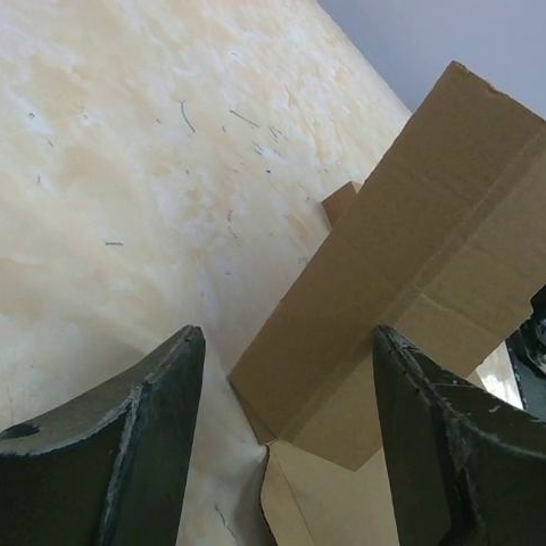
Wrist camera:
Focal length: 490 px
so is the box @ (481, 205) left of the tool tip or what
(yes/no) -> No.
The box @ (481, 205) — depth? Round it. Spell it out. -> Five inches.
